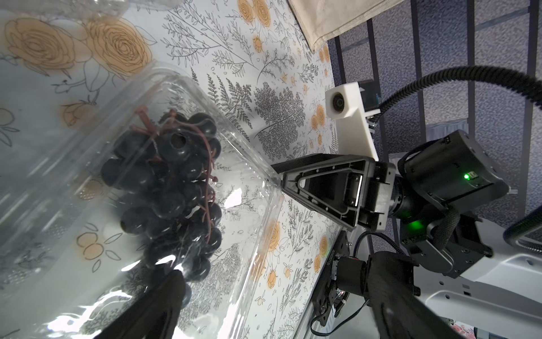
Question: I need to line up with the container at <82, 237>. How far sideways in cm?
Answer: left 12.0

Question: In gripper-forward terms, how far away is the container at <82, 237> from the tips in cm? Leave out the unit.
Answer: 2.6

